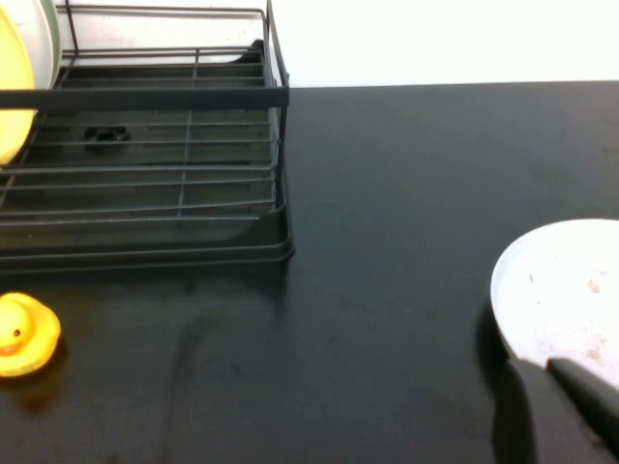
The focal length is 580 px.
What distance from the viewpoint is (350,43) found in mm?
684

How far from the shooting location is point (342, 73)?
706mm

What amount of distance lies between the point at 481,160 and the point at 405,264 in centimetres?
17.5

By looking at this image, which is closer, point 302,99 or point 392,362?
point 392,362

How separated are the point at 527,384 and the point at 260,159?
0.452 metres

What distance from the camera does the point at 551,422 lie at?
0.091 metres

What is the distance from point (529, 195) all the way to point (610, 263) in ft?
0.340

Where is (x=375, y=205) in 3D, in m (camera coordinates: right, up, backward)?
(0.059, 0.034, -0.502)

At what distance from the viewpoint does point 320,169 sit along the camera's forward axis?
1.770 feet

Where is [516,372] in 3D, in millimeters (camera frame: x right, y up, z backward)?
(38, -23, -108)

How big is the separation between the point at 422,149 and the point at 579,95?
0.242 m

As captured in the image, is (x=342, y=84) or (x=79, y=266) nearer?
(x=79, y=266)

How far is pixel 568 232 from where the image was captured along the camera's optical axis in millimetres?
456

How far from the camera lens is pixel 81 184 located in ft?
1.621

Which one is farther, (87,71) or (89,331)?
(87,71)

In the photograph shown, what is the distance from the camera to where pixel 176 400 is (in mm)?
348

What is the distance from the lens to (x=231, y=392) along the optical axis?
1.161 ft

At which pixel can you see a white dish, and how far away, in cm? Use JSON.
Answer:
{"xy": [566, 291], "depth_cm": 42.5}
